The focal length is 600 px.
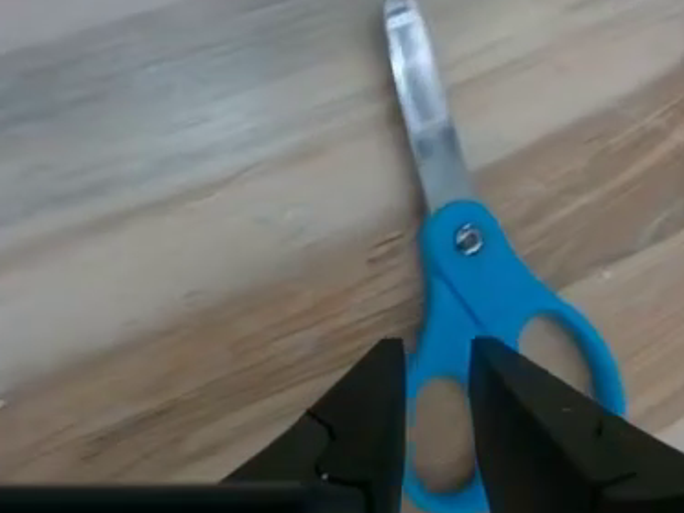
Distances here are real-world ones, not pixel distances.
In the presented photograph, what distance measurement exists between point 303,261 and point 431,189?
3.2cm

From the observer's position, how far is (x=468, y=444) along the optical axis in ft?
0.43

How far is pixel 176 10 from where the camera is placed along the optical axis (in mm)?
122

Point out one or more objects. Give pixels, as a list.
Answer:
- blue scissors [464,325]

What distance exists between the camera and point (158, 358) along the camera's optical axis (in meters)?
0.12

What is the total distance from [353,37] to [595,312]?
84 millimetres

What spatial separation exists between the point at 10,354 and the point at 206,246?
0.134ft

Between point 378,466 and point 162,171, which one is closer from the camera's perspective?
point 378,466

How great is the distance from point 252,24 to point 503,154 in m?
0.06

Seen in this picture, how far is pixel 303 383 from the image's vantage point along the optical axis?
4.93 inches

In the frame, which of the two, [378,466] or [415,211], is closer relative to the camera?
[378,466]

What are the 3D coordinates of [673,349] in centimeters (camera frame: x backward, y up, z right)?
(-14.1, -2.3, 8.3)

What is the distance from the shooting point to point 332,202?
0.416 ft

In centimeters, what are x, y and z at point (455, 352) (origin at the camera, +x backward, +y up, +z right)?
(-12.5, -2.1, 2.4)

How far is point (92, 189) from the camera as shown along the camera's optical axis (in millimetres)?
119

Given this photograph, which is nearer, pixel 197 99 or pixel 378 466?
pixel 378 466

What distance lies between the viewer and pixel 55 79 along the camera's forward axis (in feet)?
0.39

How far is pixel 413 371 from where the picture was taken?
0.12 m
